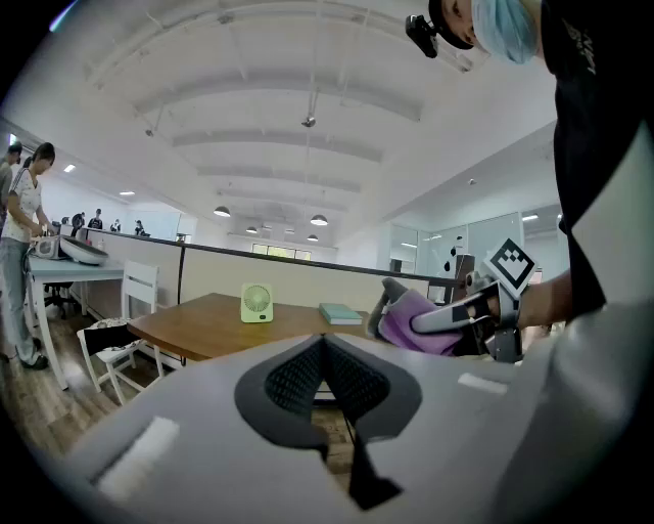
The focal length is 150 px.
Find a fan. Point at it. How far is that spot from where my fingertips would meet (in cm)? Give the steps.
Where the fingertips would meet: at (335, 331), depth ~ 11.0 cm
Fan: at (257, 304), depth ~ 59.8 cm
Ahead = object depth - fingertip depth = 59.8 - 11.0 = 48.8 cm
Right of the fingertips ~ -28.9 cm
Down from the fingertips ~ 12.9 cm
Total distance = sqrt(ahead**2 + right**2 + down**2) = sqrt(48.8**2 + (-28.9)**2 + 12.9**2) = 58.2 cm
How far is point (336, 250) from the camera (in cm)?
642.5
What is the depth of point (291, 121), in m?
2.498
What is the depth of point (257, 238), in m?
6.234
